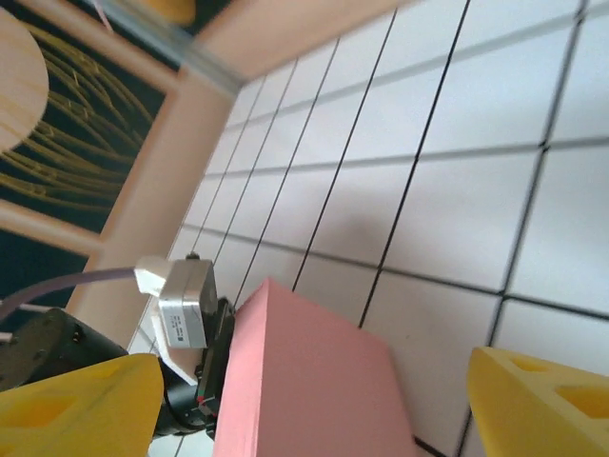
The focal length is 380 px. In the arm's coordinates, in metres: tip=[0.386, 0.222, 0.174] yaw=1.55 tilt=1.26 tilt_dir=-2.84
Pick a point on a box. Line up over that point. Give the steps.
Box: at (314, 382)
Where the gripper would land: (551, 443)
Gap right in the picture ≈ -0.072 m
Gap up in the picture ≈ 0.027 m
Picture right, in the arm's axes = (cos(yaw), sin(yaw)) = (cos(1.55), sin(1.55)) = (0.021, 1.000)
Picture up, in the arm's axes = (-sin(yaw), cos(yaw)) = (-1.000, 0.021)
Move = gap right × picture right + gap up × picture up = -0.072 × (0.021, 1.000) + 0.027 × (-1.000, 0.021) = (-0.029, -0.071) m
Target = tip + move = (0.386, 0.222) + (-0.029, -0.071) = (0.357, 0.151) m
Length of the move = √((-0.029)² + (-0.071)²) = 0.077 m
Lined up before the move (within 0.02 m)? 0.077 ≥ 0.02, so no
